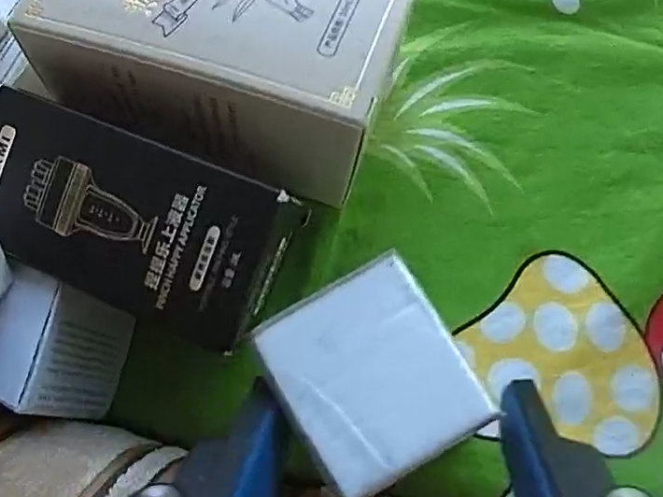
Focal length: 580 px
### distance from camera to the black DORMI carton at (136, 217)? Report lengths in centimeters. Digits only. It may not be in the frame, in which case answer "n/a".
11.7

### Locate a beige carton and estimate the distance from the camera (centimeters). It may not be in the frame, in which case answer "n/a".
(225, 35), 11.9 cm

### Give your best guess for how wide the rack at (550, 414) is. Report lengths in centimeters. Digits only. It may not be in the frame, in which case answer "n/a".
n/a

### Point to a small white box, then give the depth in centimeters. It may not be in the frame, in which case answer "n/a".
(379, 376), 10.6 cm

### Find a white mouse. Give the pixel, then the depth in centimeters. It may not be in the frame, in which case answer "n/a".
n/a

